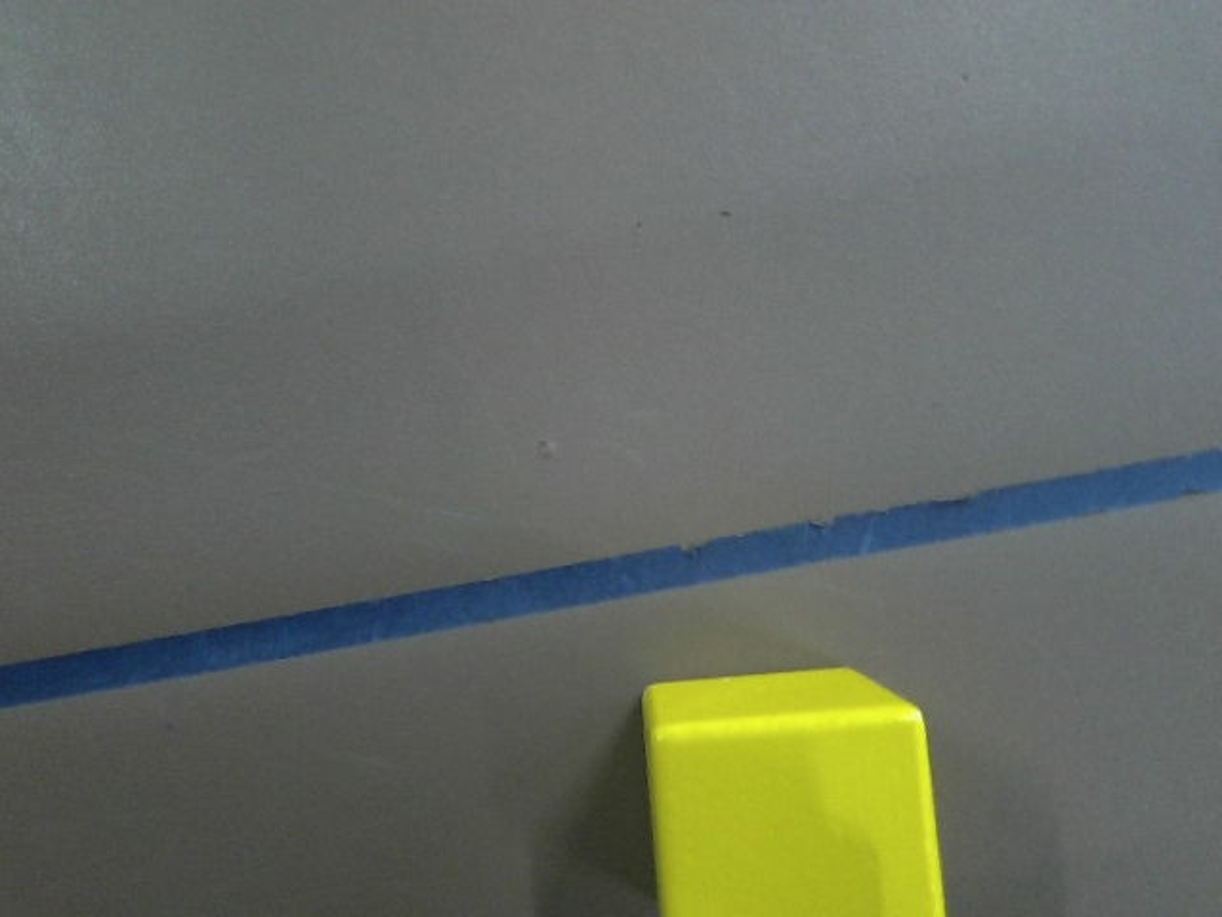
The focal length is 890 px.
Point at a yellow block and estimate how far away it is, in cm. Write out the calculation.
Position in the image: (791, 791)
Endpoints: (653, 811), (929, 789)
Size in the image = sqrt((929 - 653)^2 + (811 - 789)^2) = 277 px
Real size ≈ 4.9 cm
Depth = focal length * real size / size in the image = 890 * 4.9 / 277 = 15.7 cm
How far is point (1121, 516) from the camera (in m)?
0.209
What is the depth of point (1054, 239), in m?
0.215
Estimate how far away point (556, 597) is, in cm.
20.9
